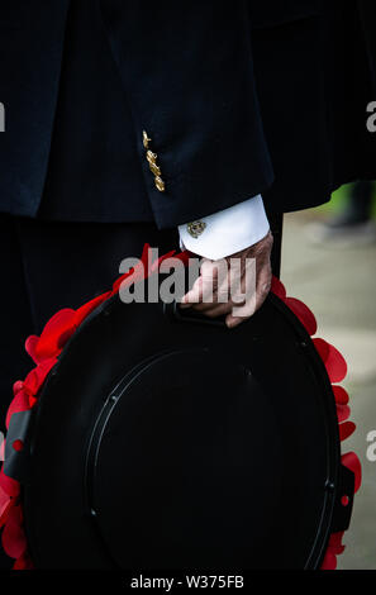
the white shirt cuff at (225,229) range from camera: 1.48 meters
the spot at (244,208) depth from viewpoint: 1.48 meters
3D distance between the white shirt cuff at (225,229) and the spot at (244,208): 0.03 meters
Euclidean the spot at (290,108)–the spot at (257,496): 0.47 meters
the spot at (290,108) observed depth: 1.57 meters
